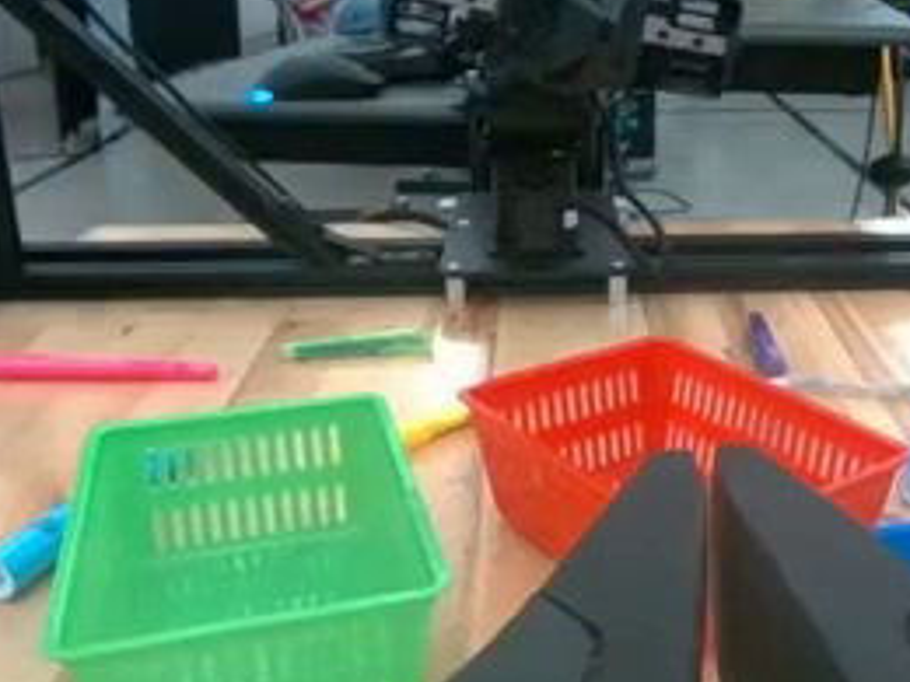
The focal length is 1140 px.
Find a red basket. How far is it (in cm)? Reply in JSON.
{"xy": [596, 410], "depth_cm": 50.9}
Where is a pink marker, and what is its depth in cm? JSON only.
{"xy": [15, 365], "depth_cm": 63.0}
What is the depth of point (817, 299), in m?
0.752
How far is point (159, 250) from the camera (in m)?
0.797
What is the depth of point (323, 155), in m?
1.096
